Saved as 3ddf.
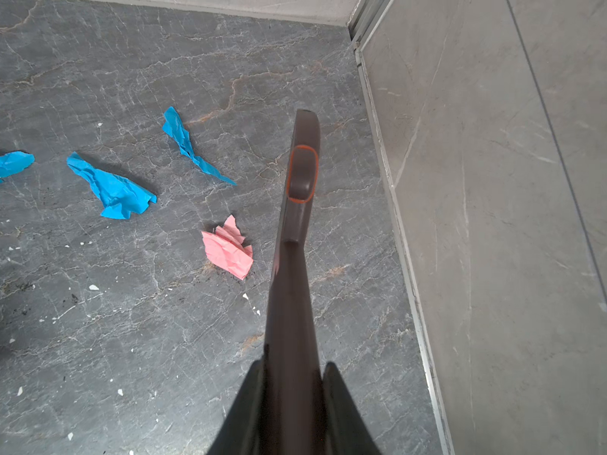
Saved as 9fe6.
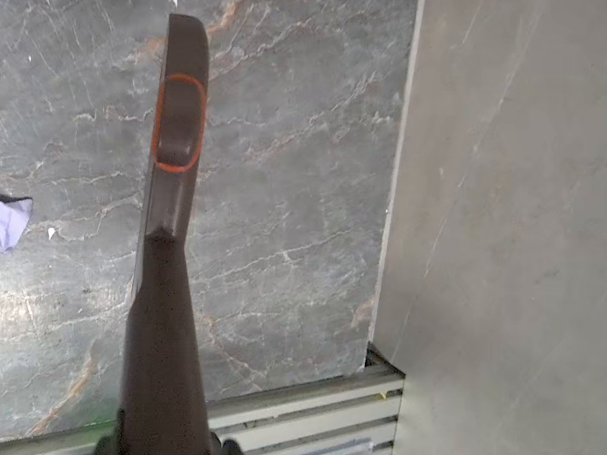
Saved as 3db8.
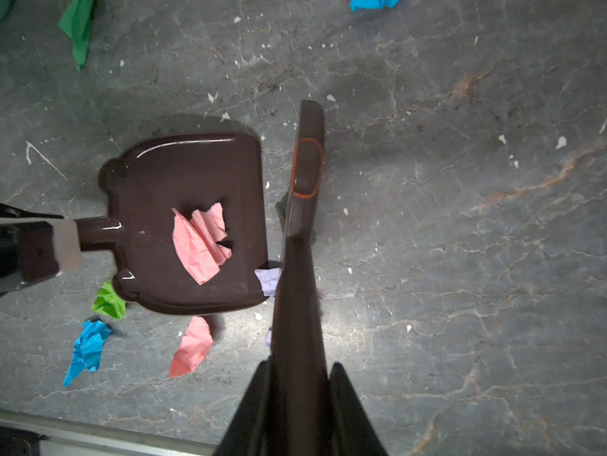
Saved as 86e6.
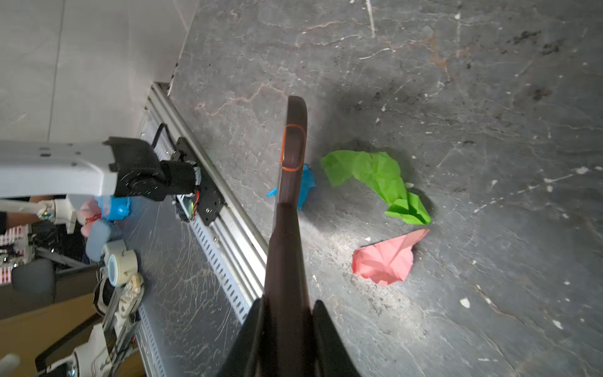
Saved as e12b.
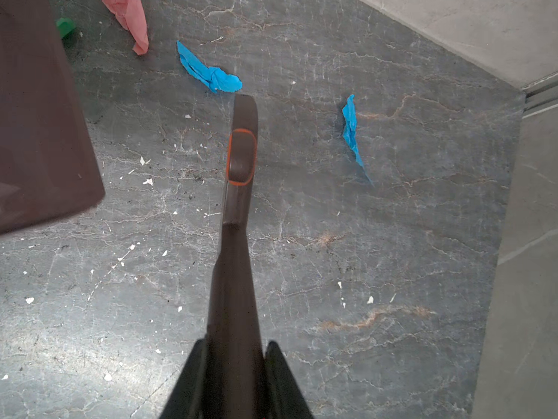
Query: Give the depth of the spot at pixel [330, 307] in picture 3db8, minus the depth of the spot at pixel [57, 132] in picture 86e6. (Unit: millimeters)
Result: -251 mm
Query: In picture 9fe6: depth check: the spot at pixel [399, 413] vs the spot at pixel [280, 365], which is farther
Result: the spot at pixel [399, 413]
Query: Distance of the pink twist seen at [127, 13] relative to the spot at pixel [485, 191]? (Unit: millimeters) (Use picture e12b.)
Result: 545 mm
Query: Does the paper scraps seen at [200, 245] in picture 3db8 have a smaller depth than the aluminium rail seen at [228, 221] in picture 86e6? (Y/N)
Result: Y
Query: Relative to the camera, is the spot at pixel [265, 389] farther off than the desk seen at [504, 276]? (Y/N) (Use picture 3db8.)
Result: N
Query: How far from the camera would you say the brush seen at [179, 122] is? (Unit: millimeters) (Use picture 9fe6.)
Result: 139 mm
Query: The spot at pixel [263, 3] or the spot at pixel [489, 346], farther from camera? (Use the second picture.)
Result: the spot at pixel [489, 346]
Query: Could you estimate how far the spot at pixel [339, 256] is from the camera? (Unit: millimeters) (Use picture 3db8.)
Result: 261 mm
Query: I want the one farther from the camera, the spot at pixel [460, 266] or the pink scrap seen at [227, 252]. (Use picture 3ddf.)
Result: the spot at pixel [460, 266]
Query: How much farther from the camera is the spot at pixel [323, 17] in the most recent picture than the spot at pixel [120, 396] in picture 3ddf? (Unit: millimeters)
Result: 125 mm
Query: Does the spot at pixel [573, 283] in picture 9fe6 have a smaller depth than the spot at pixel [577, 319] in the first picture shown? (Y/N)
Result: N
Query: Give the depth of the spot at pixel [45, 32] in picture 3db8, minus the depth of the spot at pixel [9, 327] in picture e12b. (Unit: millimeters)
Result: 75 mm
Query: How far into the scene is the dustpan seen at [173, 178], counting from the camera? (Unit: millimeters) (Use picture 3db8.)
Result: 256 mm
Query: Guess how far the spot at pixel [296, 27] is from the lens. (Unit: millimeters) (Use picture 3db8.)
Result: 251 mm
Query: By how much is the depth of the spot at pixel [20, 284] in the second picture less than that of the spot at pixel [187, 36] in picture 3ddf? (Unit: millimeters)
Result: 91 mm
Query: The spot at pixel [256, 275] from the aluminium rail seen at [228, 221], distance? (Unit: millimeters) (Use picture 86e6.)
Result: 105 mm
